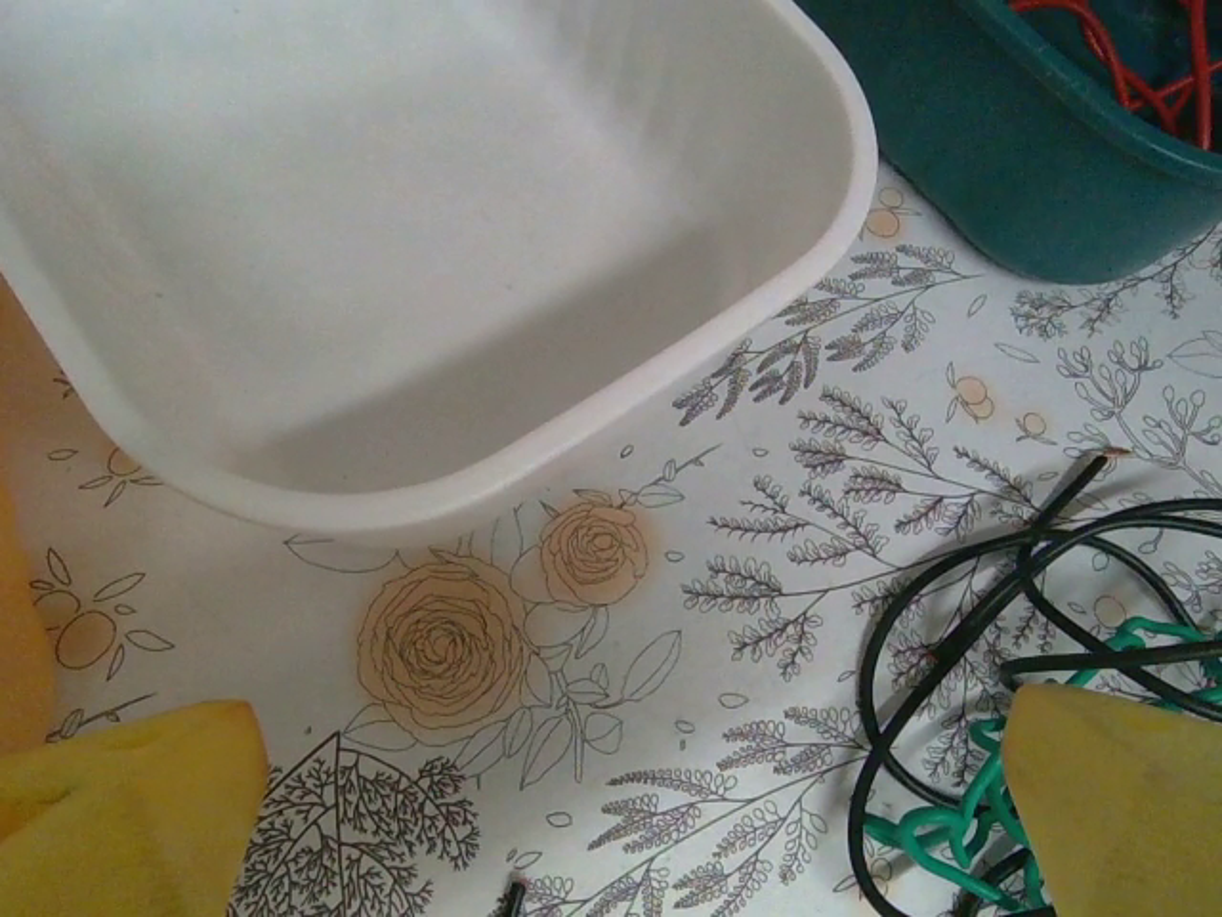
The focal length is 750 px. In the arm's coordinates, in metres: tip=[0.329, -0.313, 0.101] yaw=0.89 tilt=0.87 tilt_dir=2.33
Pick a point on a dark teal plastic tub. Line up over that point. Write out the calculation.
Dark teal plastic tub: at (1054, 180)
Going straight down, the gripper lands at: (577, 752)
Offset right in the image ~ 0.117 m
Offset up in the image ~ 0.135 m
Image right, in the arm's axes = (cos(yaw), sin(yaw)) = (cos(0.89), sin(0.89)) = (0.629, 0.777)
Image up, in the arm's axes = (-sin(yaw), cos(yaw)) = (-0.777, 0.629)
Move = offset right * image right + offset up * image up = 0.117 * (0.629, 0.777) + 0.135 * (-0.777, 0.629) = (-0.031, 0.176) m
Goal = tip + move = (0.329, -0.313) + (-0.031, 0.176) = (0.298, -0.137) m
Length of the move = sqrt((-0.031)**2 + 0.176**2) = 0.179 m
Lined up already (within 0.02 m)? 0.179 >= 0.02, so no
